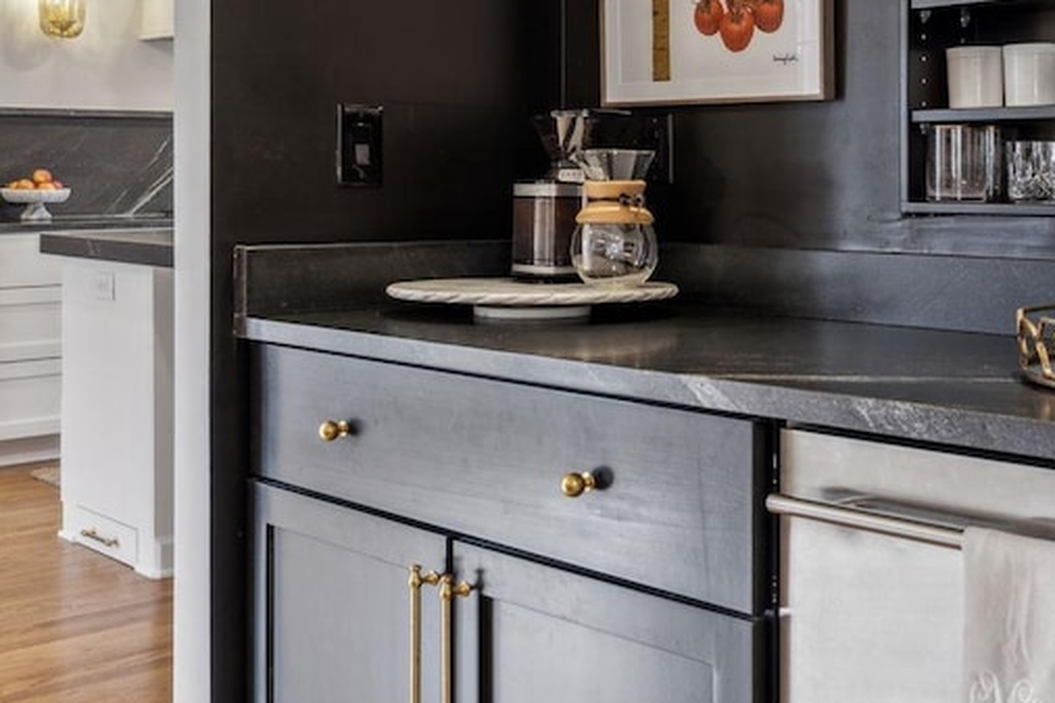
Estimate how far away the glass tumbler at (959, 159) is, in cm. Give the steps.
Endpoints: (964, 123), (964, 204)
True span ~ 11.4 cm
Span in pixels = 204 - 123 = 81 px
Focal length ~ 1430 px
Depth = focal length * true span / span in pixels = 1430 * 11.4 / 81 = 201.3 cm
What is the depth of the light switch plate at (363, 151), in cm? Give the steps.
Endpoints: (360, 105), (359, 188)
True span ~ 13.0 cm
Span in pixels = sqrt((360 - 359)**2 + (188 - 105)**2) = 83 px
Depth = focal length * true span / span in pixels = 1430 * 13.0 / 83 = 224.0 cm
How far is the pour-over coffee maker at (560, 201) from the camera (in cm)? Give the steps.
Endpoints: (582, 108), (526, 278)
True span ~ 27.7 cm
Span in pixels = sqrt((582 - 526)**2 + (278 - 108)**2) = 179 px
Depth = focal length * true span / span in pixels = 1430 * 27.7 / 179 = 221.3 cm
